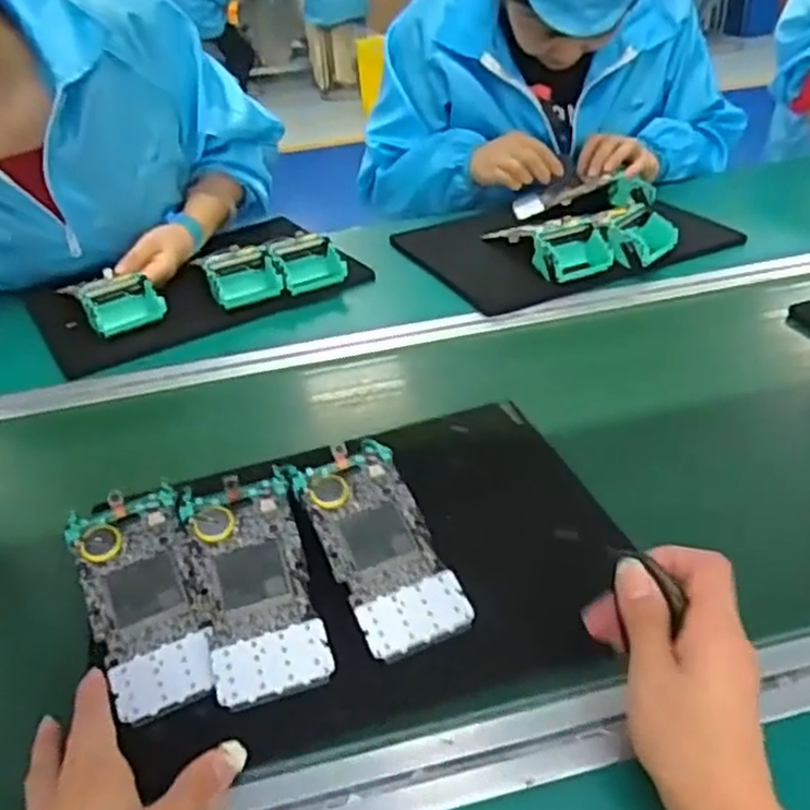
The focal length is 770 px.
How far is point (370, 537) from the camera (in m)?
0.480
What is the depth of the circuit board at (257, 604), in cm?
46.5
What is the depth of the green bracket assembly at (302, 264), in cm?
84.0
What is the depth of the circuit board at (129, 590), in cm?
45.8
